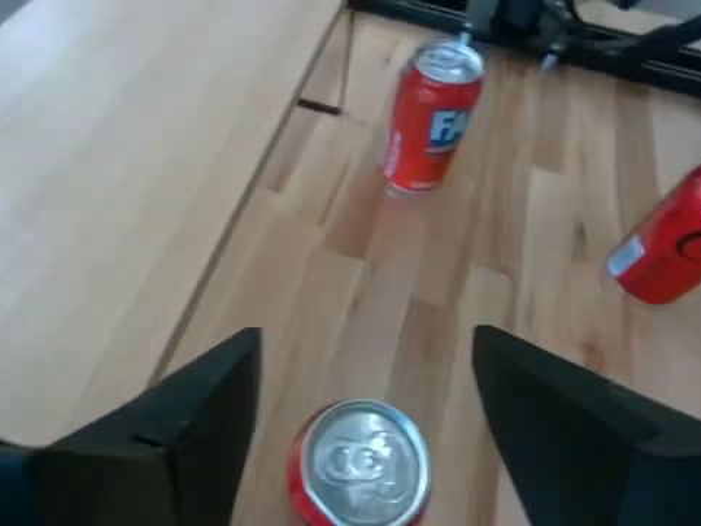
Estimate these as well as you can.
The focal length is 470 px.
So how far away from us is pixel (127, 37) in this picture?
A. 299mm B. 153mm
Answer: A
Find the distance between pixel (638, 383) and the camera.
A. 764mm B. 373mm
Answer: B
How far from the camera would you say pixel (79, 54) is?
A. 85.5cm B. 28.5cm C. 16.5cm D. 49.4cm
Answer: B
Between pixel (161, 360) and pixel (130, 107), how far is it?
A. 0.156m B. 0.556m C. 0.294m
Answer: A
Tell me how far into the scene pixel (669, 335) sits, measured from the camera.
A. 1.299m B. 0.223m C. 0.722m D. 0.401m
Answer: D
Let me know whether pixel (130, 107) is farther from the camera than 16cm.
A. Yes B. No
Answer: A
